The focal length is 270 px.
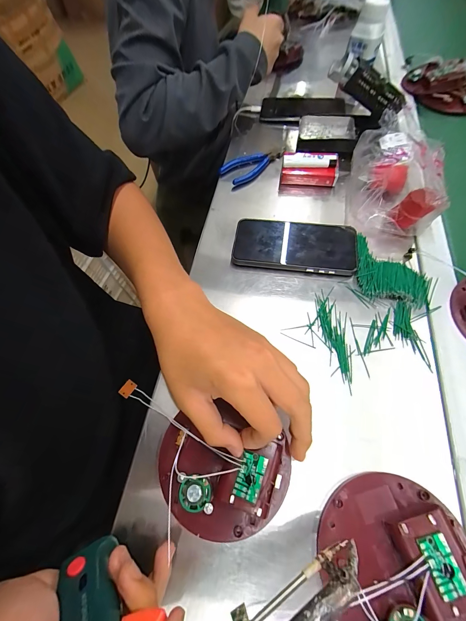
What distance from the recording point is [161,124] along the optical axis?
1.471 feet

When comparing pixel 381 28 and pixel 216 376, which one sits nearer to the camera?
pixel 216 376

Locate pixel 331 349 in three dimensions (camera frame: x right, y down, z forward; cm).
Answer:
(11.2, 4.4, 30.5)

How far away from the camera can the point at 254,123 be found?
1.752 feet

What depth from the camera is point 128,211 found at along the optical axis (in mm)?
314

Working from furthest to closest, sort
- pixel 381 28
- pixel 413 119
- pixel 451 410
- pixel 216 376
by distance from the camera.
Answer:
1. pixel 381 28
2. pixel 413 119
3. pixel 451 410
4. pixel 216 376

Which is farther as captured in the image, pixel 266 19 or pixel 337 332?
pixel 266 19

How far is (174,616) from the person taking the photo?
0.157 meters

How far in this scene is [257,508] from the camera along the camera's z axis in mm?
222

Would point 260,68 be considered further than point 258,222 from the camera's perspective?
Yes

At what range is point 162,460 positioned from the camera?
0.839 feet

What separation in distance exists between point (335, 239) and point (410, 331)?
0.479 feet

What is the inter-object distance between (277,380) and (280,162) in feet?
1.325

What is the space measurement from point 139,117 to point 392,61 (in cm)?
61.3

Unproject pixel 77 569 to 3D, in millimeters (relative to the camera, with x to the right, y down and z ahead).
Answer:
(-111, 185, 192)

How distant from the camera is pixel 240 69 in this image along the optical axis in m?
0.476

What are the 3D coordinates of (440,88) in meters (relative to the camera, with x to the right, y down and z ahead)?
(0.381, -0.409, 0.495)

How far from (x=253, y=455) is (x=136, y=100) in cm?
52.1

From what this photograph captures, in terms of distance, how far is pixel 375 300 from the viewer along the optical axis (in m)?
0.329

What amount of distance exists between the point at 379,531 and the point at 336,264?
26.9cm

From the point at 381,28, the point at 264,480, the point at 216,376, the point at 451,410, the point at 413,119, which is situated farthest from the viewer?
the point at 381,28

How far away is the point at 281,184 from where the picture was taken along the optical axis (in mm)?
436

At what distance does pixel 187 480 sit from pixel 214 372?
12.5 cm
